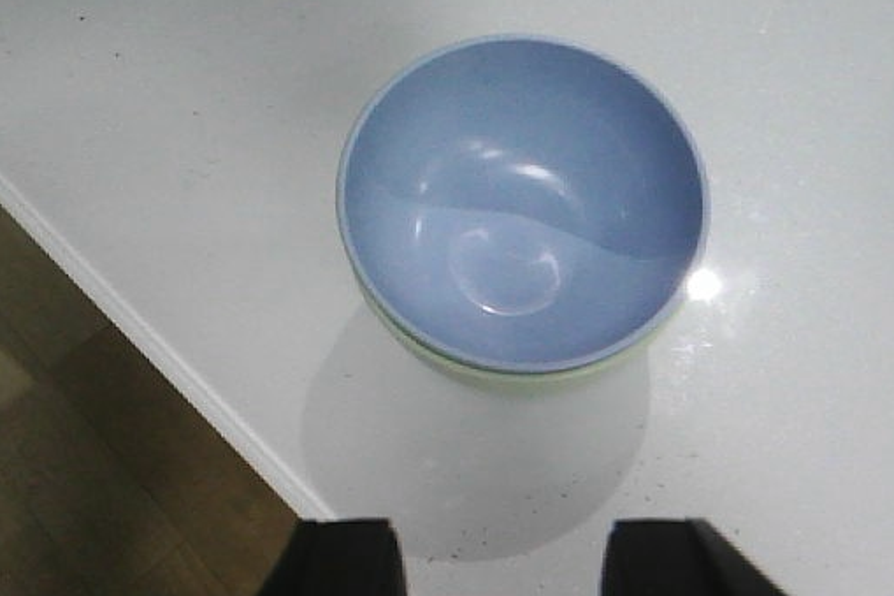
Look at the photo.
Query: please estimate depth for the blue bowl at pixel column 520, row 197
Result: I'd say 38.1 centimetres.
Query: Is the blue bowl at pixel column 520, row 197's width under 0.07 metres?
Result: no
